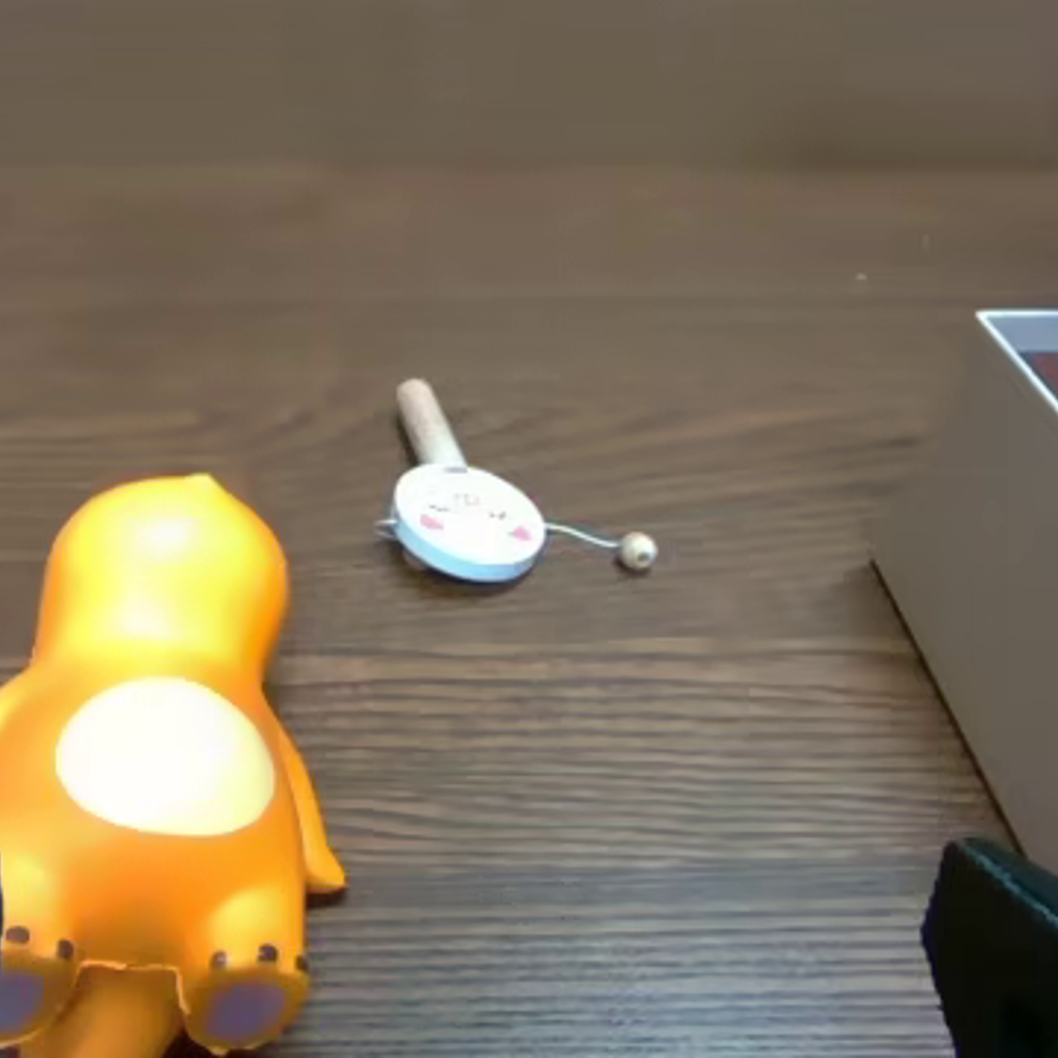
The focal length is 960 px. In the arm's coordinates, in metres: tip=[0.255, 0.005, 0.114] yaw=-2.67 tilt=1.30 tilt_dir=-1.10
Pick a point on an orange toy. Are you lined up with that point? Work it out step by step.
Orange toy: at (124, 765)
Where the gripper would land if lowered vertically: below the image
Gap right in the image ≈ -0.058 m
Gap up in the image ≈ 0.047 m
Image right, in the arm's axes = (cos(yaw), sin(yaw)) = (cos(-2.67), sin(-2.67)) = (-0.891, -0.454)
Image up, in the arm's axes = (-sin(yaw), cos(yaw)) = (0.454, -0.891)
Move = gap right * image right + gap up * image up = -0.058 * (-0.891, -0.454) + 0.047 * (0.454, -0.891) = (0.073, -0.016) m
New position = tip + move = (0.255, 0.005) + (0.073, -0.016) = (0.328, -0.011) m
Distance to move = sqrt(0.073^2 + (-0.016)^2) = 0.075 m
Lined up (within 0.02 m)? 0.075 >= 0.02, so no
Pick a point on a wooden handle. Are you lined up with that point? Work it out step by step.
Wooden handle: at (430, 439)
Where the gripper would land if lowered vertically: below the image
Gap right in the image ≈ -0.012 m
Gap up in the image ≈ 0.224 m
Image right, in the arm's axes = (cos(yaw), sin(yaw)) = (cos(-2.67), sin(-2.67)) = (-0.891, -0.454)
Image up, in the arm's axes = (-sin(yaw), cos(yaw)) = (0.454, -0.891)
Move = gap right * image right + gap up * image up = -0.012 * (-0.891, -0.454) + 0.224 * (0.454, -0.891) = (0.112, -0.194) m
New position = tip + move = (0.255, 0.005) + (0.112, -0.194) = (0.367, -0.189) m
Distance to move = sqrt(0.112^2 + (-0.194)^2) = 0.224 m
Lined up (within 0.02 m)? 0.224 >= 0.02, so no
